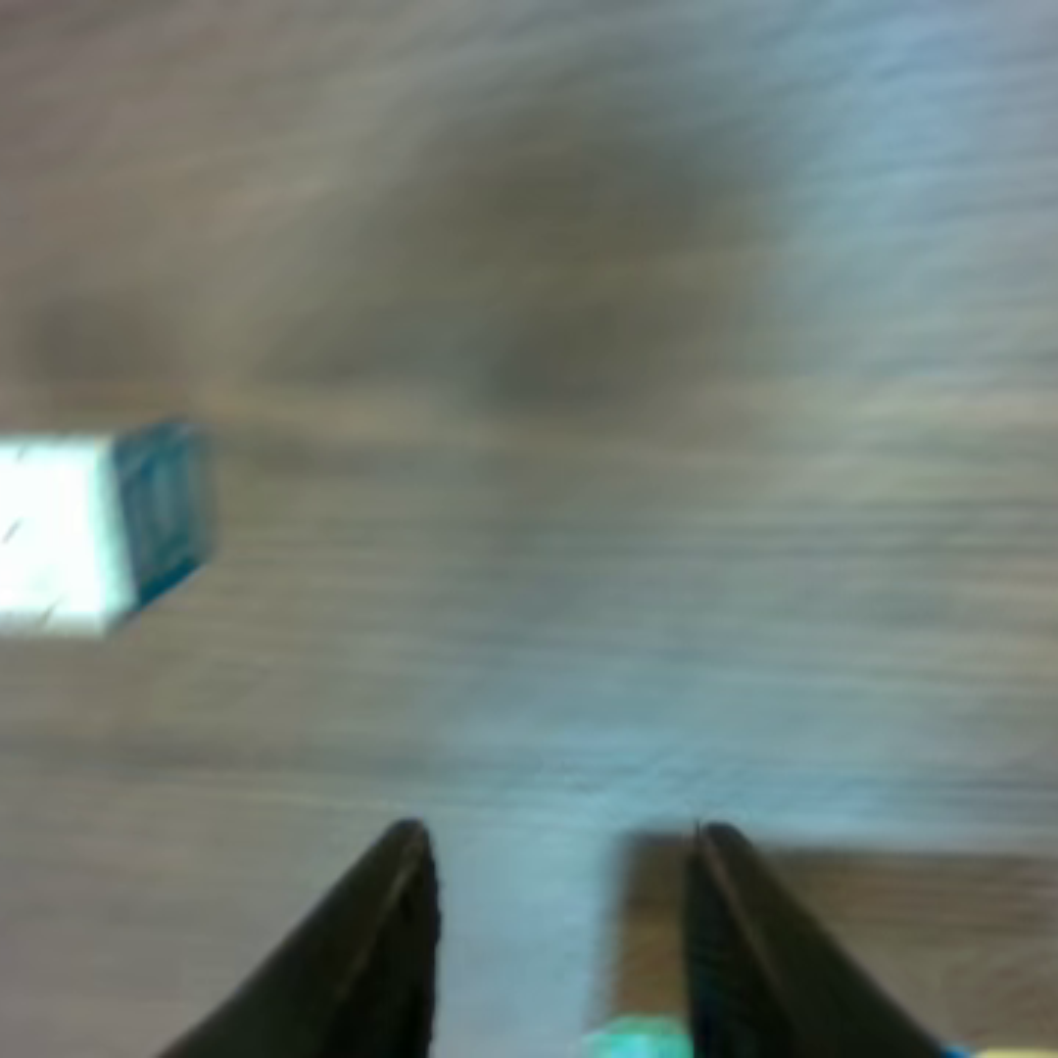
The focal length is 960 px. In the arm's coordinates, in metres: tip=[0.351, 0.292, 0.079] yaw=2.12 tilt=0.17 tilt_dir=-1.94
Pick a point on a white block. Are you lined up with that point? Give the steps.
White block: at (57, 512)
Where the gripper would land: (605, 585)
Offset right in the image ≈ -0.086 m
Offset up in the image ≈ 0.018 m
Image right, in the arm's axes = (cos(yaw), sin(yaw)) = (cos(2.12), sin(2.12)) = (-0.522, 0.853)
Image up, in the arm's axes = (-sin(yaw), cos(yaw)) = (-0.853, -0.522)
Move = offset right × image right + offset up × image up = -0.086 × (-0.522, 0.853) + 0.018 × (-0.853, -0.522) = (0.030, -0.083) m
Target = tip + move = (0.351, 0.292) + (0.030, -0.083) = (0.381, 0.209) m
Distance to move = √(0.030² + (-0.083)²) = 0.088 m
Lined up (within 0.02 m)? 0.088 ≥ 0.02, so no
